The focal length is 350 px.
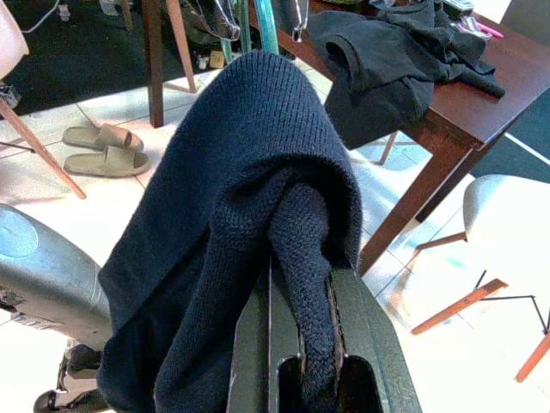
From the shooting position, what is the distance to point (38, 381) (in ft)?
2.732

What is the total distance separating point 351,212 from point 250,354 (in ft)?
0.129

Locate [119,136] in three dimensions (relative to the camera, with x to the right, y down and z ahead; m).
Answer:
(-0.569, -0.242, 1.274)

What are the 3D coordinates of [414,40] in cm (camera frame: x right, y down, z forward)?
(22.8, -26.5, 56.8)

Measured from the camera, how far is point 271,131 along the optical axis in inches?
3.32

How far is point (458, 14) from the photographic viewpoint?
66.6 cm

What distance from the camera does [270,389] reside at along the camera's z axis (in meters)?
0.059

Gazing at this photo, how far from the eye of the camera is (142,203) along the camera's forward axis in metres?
0.153

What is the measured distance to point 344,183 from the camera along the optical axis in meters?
0.081

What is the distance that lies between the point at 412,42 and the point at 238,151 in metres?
0.570

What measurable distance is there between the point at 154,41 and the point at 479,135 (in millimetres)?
1079

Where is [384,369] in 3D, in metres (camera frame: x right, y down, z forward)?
(0.020, 0.030, 0.062)

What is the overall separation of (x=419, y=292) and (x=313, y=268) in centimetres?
114.5

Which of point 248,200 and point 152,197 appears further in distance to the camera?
point 152,197

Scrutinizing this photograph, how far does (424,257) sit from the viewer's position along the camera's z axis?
1.189m

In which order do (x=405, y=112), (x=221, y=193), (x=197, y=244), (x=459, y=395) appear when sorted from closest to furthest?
(x=221, y=193), (x=197, y=244), (x=405, y=112), (x=459, y=395)

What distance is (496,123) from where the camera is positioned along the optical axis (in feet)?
1.795

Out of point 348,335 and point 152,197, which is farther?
point 152,197

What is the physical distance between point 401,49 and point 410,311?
0.779m

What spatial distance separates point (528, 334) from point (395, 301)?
41.3 cm

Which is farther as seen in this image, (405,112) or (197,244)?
(405,112)

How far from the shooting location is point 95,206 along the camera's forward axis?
1145 mm

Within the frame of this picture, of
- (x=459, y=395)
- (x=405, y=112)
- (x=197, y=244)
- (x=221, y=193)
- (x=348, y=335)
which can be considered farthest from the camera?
(x=459, y=395)
